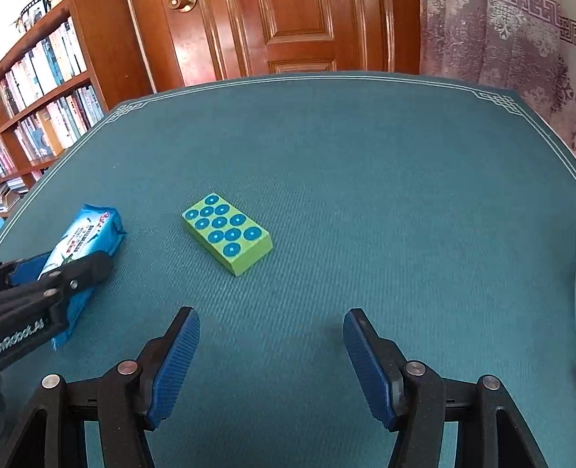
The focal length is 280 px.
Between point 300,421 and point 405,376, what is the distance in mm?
56

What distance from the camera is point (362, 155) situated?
0.223m

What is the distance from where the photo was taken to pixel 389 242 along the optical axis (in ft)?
0.529

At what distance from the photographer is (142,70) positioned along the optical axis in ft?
2.356

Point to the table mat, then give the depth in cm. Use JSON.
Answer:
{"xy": [360, 158], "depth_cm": 22.0}

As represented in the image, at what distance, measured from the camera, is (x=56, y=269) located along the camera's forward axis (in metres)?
0.113

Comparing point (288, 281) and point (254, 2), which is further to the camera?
point (254, 2)

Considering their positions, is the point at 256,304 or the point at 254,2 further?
the point at 254,2

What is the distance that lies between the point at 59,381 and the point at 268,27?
2.756ft

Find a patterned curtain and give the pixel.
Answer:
(519,36)

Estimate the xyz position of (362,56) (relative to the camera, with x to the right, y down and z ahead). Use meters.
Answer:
(0.217, -0.497, 0.648)

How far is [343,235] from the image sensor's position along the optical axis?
170mm

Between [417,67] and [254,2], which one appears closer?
[254,2]

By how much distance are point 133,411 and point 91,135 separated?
49.0cm

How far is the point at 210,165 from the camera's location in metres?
0.240

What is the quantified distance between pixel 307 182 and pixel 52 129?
3.714 ft

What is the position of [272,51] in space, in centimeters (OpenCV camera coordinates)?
(-3.7, -52.1, 67.3)

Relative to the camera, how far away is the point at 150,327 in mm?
139

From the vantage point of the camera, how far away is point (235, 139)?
26.5cm
